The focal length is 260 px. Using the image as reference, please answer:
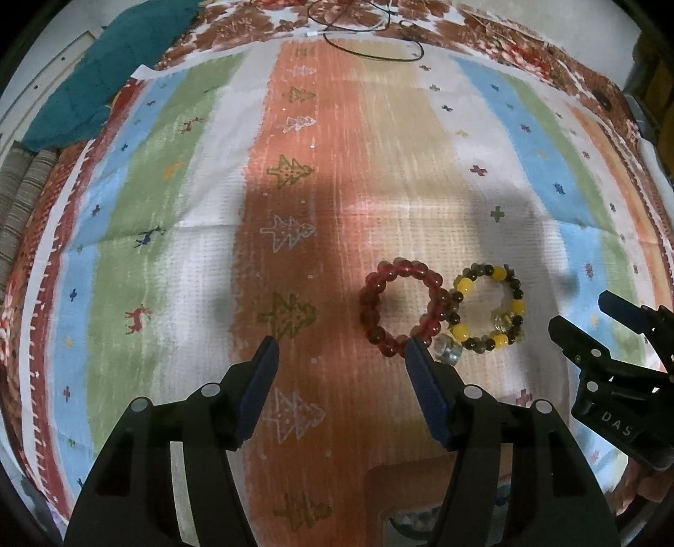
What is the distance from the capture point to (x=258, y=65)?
28.8cm

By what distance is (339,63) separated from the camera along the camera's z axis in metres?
0.29

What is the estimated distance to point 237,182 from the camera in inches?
8.38

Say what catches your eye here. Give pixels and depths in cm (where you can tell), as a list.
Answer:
- red bead bracelet (399, 311)
- striped cloth (209, 253): 19.0 cm

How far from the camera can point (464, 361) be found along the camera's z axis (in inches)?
6.89

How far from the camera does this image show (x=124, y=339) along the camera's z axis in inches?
6.51

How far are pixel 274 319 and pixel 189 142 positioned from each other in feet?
0.77

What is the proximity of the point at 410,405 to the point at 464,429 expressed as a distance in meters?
0.11

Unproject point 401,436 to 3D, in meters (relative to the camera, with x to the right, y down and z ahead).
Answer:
(0.043, 0.113, 0.157)

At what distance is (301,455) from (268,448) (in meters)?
0.02

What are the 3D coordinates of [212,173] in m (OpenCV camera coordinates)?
(-0.127, -0.102, 0.217)

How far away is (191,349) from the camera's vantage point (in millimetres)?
167

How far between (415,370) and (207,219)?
0.20m

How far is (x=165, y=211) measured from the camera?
0.20 metres

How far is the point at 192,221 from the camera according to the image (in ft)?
0.65

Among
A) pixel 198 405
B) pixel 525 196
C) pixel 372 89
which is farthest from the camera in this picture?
pixel 372 89

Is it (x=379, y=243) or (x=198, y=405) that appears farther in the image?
(x=379, y=243)
